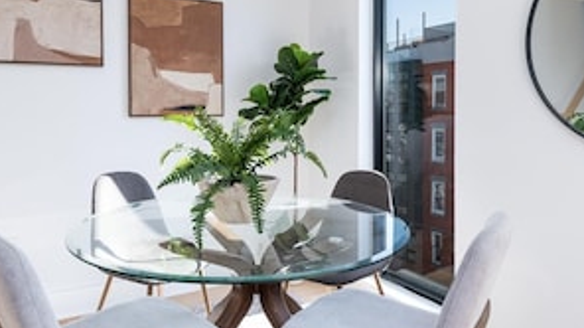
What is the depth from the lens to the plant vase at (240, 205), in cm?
181.5
